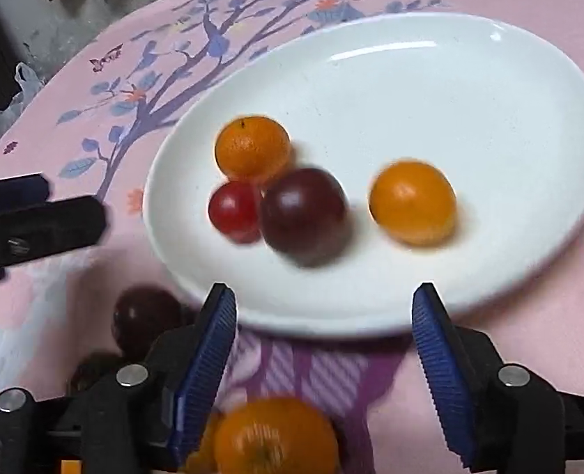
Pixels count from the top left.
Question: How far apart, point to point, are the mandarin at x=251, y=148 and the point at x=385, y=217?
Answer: around 9.1 centimetres

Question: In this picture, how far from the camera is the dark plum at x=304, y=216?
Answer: around 17.9 centimetres

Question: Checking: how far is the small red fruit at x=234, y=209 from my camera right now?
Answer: around 21.0 centimetres

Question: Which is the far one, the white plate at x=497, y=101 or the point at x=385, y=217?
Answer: the white plate at x=497, y=101

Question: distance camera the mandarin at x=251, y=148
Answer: around 23.0 centimetres

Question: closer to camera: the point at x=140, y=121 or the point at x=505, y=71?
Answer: the point at x=505, y=71

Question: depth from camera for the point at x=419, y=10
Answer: around 34.4 centimetres

